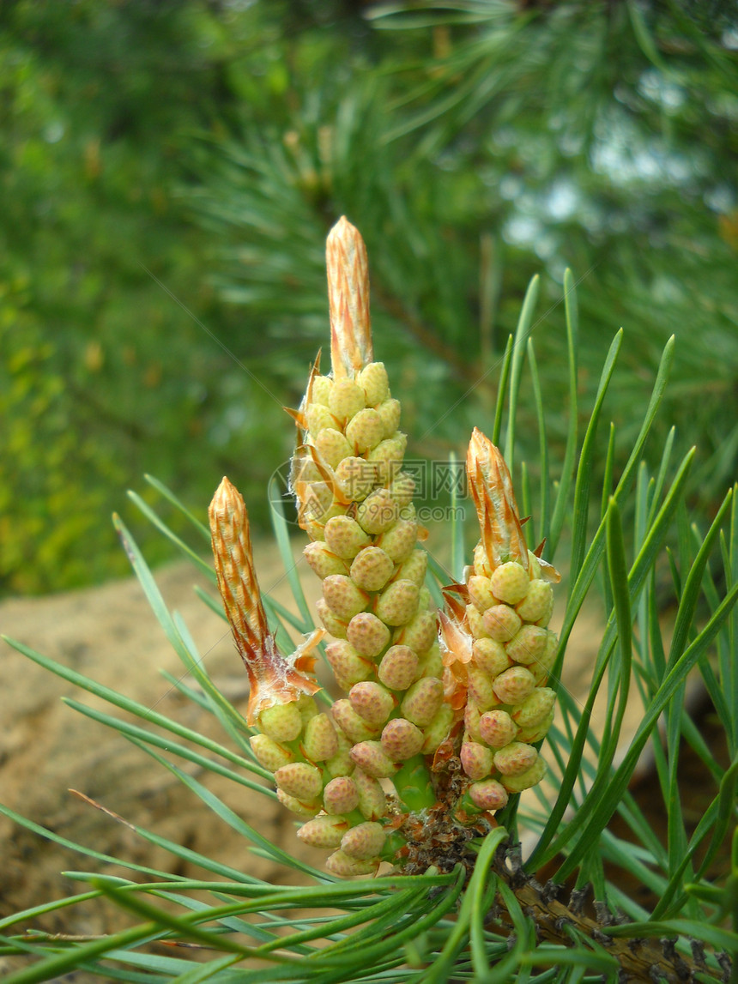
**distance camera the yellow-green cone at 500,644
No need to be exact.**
~110 mm

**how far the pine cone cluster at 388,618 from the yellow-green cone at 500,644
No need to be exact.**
~13 mm

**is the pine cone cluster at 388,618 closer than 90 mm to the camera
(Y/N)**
N

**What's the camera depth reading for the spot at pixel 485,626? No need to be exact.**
~109 mm

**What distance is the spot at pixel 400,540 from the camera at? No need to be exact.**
~112 mm

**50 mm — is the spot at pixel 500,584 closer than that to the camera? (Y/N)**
N

